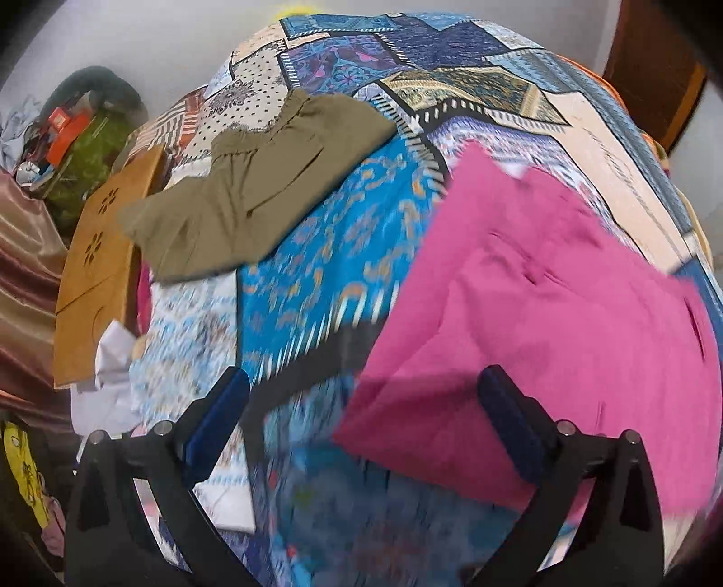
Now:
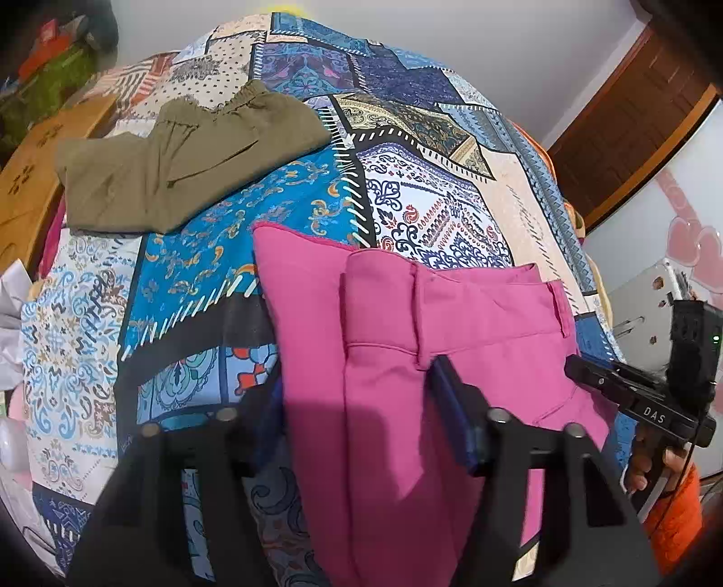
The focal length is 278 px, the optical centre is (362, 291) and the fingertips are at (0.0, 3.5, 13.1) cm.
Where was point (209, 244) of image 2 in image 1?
[306, 270]
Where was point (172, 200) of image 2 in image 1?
[255, 229]
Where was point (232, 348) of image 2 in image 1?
[353, 376]
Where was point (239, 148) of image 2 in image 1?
[307, 161]
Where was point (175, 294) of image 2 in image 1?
[284, 324]
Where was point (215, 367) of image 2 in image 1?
[338, 399]
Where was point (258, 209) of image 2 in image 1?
[345, 223]
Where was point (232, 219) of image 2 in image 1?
[322, 239]
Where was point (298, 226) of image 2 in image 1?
[392, 236]
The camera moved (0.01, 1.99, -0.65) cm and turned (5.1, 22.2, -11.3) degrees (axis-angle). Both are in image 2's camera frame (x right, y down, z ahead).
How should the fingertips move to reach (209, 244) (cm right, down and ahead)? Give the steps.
Match in image 1: (306, 270)
Lens distortion: too large to triangulate
Depth by eye ≈ 17.5 cm
Right of the camera ≈ -11.0 cm
Down from the camera ≈ -3.3 cm
Offset = (right, down, depth) − fingertips = (-11.0, -3.3, 17.5) − (0.0, 3.5, 13.1) = (-11.0, -6.8, 4.4) cm
Between the fingers? no
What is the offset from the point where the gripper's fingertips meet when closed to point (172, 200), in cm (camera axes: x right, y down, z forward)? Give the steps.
Match in image 1: (255, 229)
Lens distortion: too large to triangulate
Depth by eye ≈ 23.5 cm
Right of the camera ≈ -20.4 cm
Down from the camera ≈ -9.8 cm
Offset = (right, down, depth) − fingertips = (-20.4, -9.8, 23.5) − (0.0, 3.5, 13.1) = (-20.4, -13.3, 10.4) cm
Between the fingers? no
